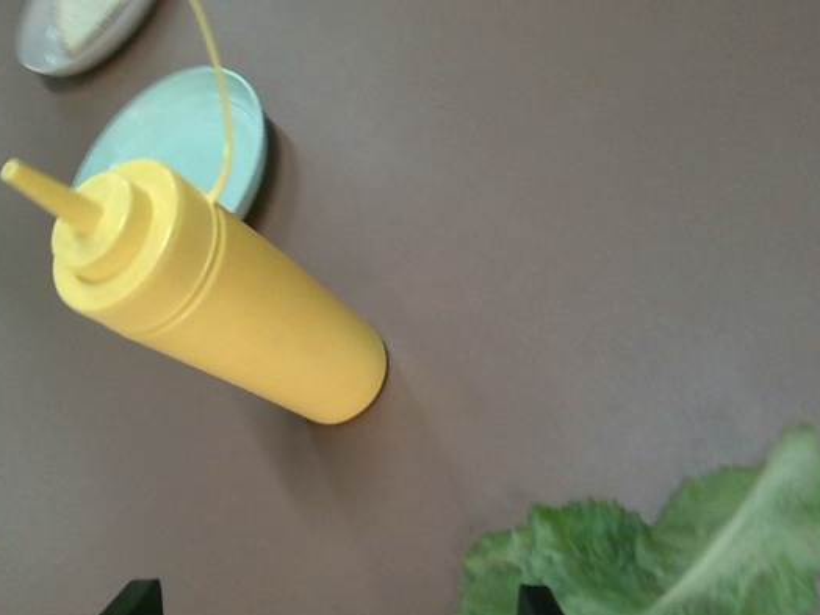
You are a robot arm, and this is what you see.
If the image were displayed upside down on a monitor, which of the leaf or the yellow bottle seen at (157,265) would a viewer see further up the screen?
the leaf
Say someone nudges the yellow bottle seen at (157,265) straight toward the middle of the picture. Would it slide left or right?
right
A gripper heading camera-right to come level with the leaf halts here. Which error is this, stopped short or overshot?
stopped short
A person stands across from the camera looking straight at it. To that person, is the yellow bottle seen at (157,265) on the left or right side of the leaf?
right
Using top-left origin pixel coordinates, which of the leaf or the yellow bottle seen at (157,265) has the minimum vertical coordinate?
the yellow bottle
